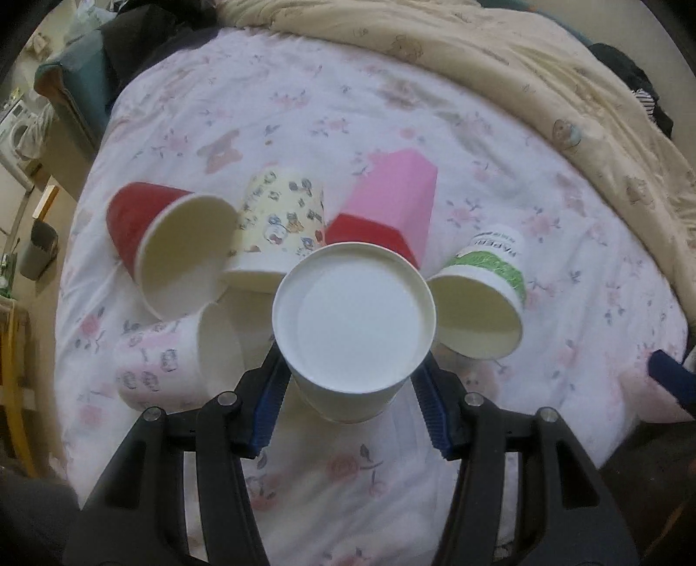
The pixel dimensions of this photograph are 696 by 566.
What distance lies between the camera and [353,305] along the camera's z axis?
8.5cm

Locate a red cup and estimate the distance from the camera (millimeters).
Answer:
[170,248], 127 millimeters

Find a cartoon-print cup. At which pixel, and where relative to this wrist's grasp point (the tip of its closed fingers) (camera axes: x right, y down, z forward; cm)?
[279,235], offset (-3.8, -5.8, 0.8)

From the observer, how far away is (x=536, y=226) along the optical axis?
0.749 ft

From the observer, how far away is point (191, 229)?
0.136 m

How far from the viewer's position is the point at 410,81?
313 mm

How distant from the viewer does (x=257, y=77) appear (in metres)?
0.309

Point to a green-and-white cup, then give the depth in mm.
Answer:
(483, 301), 137 mm

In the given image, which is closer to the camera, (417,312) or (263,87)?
(417,312)

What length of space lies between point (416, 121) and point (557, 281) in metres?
0.246

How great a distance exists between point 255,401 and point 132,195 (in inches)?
7.26

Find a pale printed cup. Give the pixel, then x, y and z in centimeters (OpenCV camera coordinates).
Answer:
[174,366], at (-8.6, 4.2, 10.6)

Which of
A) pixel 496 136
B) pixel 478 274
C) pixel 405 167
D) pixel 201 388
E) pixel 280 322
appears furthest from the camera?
pixel 496 136

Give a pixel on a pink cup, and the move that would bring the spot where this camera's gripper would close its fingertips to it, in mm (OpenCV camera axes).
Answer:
(392, 205), offset (26, -80, 28)

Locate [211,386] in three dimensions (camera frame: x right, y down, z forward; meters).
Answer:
(-0.073, 0.057, 0.121)

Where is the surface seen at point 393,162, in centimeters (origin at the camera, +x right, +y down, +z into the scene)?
(3.3, -9.0, 19.1)

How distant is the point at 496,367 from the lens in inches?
6.75

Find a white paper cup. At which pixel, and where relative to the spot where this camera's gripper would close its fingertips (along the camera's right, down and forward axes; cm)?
[353,322], offset (0.2, -2.1, -4.8)

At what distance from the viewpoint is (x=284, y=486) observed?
0.439 feet

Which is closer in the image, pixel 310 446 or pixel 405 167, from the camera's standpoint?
pixel 310 446

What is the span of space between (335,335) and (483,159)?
290 mm

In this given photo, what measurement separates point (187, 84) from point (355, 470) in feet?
1.794

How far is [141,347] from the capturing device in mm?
110
